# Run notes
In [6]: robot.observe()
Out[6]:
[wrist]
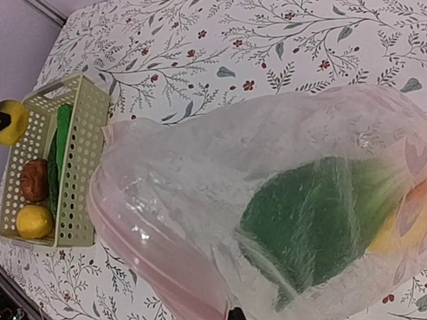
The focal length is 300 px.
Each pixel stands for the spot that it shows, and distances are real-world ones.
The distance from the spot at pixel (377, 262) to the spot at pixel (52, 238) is 51.2 centimeters.
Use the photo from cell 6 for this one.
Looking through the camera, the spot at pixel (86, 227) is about 42.1 centimeters away.
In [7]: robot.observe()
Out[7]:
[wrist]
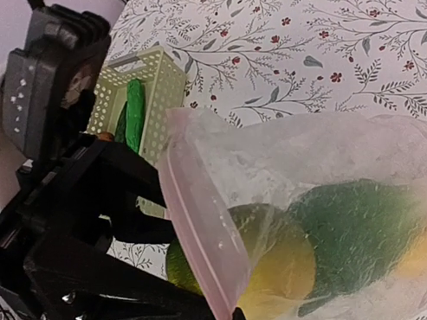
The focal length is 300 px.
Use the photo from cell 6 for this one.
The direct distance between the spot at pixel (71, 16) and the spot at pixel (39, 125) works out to 37.2 centimeters.
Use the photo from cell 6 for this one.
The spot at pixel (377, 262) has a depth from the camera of 25.0 centimeters.
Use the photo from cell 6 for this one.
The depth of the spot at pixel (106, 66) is 54.9 centimeters.
